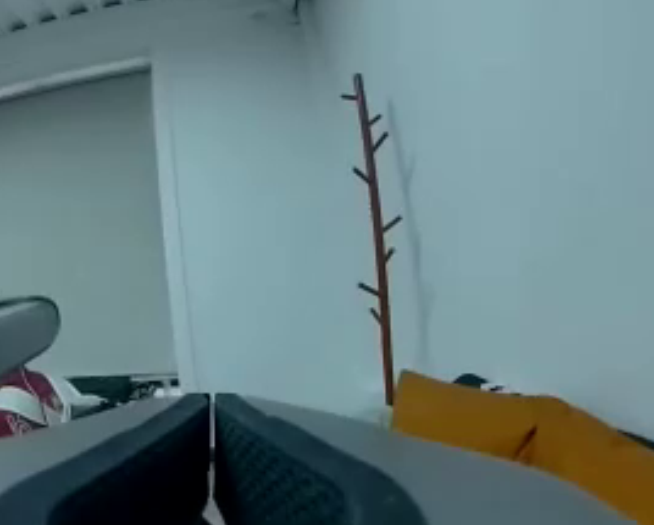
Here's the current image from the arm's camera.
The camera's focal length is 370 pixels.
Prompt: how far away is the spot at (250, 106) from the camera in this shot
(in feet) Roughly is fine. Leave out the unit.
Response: 7

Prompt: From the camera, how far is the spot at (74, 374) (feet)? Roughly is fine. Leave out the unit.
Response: 6

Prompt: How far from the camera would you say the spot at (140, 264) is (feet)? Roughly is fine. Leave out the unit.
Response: 7

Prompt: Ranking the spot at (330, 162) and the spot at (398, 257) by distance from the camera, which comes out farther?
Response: spot at (330, 162)

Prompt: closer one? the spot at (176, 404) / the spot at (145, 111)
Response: spot at (176, 404)

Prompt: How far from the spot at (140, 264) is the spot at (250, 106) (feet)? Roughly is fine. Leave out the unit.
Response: 4

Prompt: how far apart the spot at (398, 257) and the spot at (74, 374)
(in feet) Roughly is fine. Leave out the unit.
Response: 7

